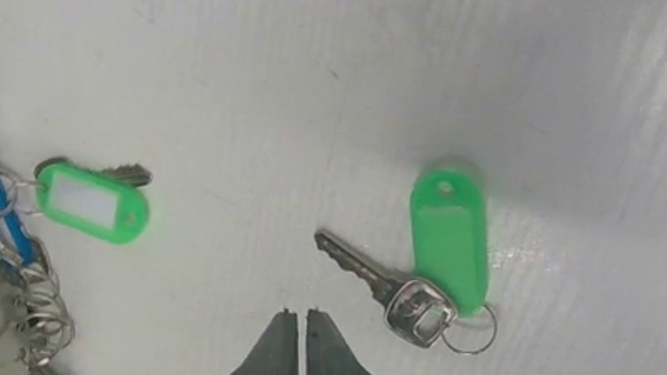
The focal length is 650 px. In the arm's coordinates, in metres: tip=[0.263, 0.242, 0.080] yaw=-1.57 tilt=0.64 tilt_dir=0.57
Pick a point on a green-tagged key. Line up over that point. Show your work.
Green-tagged key: at (449, 254)
Going straight down, the gripper lands at: (385, 229)
Error right in the picture: about 0.022 m
Error up in the picture: about -0.004 m
Picture right, in the arm's axes = (cos(yaw), sin(yaw)) = (cos(-1.57), sin(-1.57)) = (0.001, -1.000)
Picture up, in the arm's axes = (-sin(yaw), cos(yaw)) = (1.000, 0.001)
Move = error right * picture right + error up * picture up = 0.022 * (0.001, -1.000) + (-0.004) * (1.000, 0.001) = (-0.004, -0.022) m
New position = tip + move = (0.263, 0.242) + (-0.004, -0.022) = (0.259, 0.220) m
Length of the move = sqrt((-0.004)^2 + (-0.022)^2) = 0.022 m
Lined up before the move (within 0.02 m)? 0.022 >= 0.02, so no
